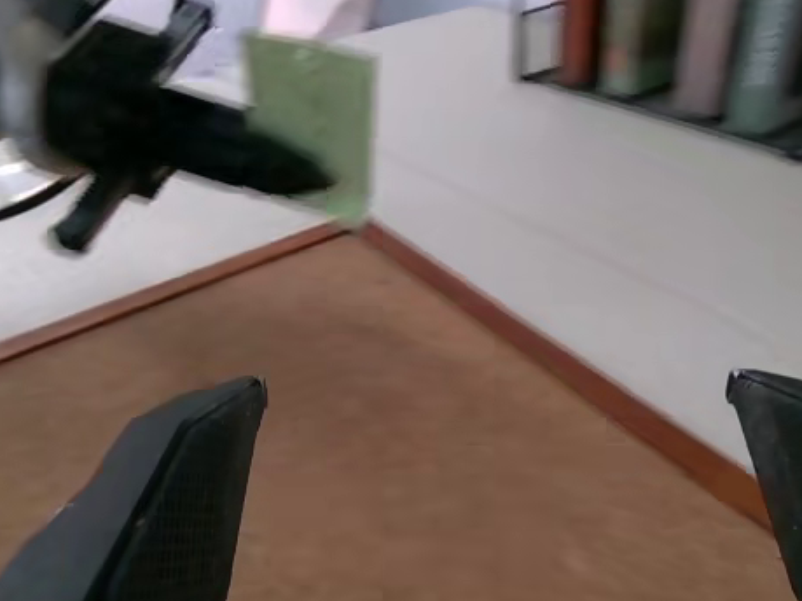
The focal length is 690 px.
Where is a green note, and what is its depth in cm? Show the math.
Location: (311, 88)
Edges: (266, 130), (373, 130)
Size in the image = 373 − 266 = 107 px
Real size ≈ 4.4 cm
Depth = focal length × real size / size in the image = 690 × 4.4 / 107 = 28.4 cm
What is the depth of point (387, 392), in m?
0.31
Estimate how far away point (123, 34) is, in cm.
25.4
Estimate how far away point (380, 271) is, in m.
0.40
